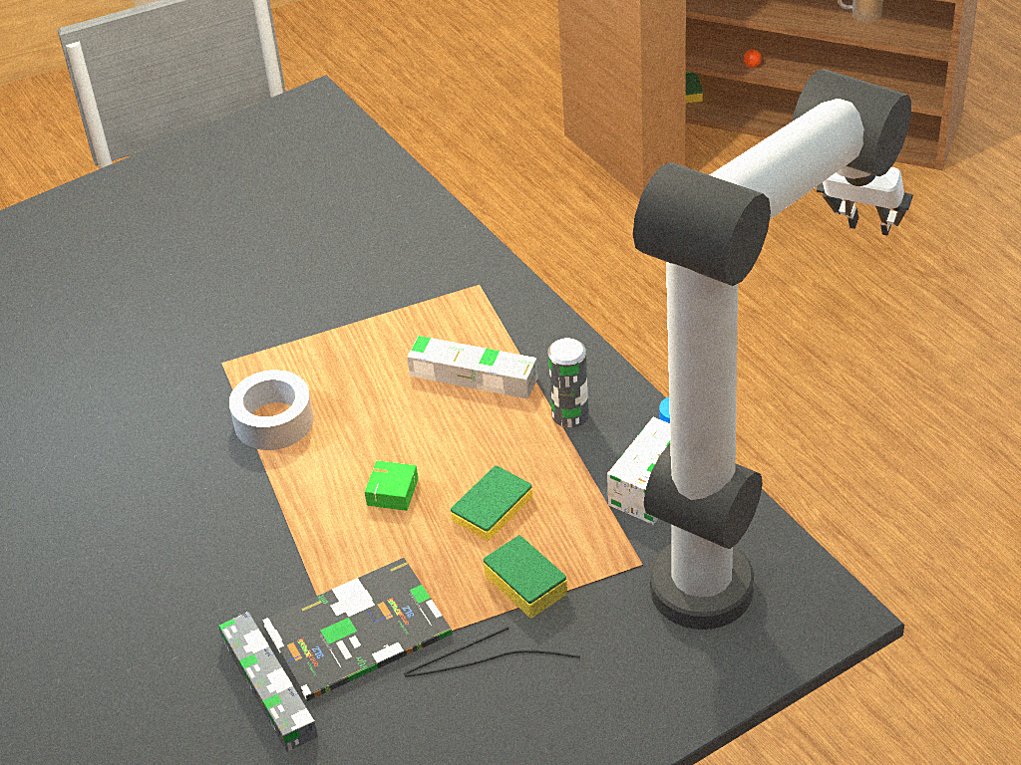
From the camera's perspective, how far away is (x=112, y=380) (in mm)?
2806

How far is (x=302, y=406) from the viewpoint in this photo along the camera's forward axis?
105.07 inches

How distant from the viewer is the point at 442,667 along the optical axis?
2.39 metres

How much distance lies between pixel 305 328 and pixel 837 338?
1.61m

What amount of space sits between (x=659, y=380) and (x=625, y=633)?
1.68 metres

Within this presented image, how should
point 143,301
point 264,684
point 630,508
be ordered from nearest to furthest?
point 264,684
point 630,508
point 143,301

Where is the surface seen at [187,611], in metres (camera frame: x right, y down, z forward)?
(-0.428, 0.303, 2.479)

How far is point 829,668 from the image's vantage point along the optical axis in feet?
7.71

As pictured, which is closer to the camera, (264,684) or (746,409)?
(264,684)

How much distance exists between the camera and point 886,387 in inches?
156.85

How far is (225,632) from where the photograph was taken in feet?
7.89

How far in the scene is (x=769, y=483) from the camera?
381.0cm

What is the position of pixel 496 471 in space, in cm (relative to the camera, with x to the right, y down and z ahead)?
(-2.0, 12.3, 258.7)

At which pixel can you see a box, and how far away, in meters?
[473,367], 2.716 meters

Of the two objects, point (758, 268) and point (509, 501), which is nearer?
point (509, 501)

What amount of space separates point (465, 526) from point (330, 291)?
550 mm

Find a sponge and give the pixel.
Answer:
(492,502)

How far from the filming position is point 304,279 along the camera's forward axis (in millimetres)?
2943

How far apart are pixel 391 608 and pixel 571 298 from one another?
1.89 metres
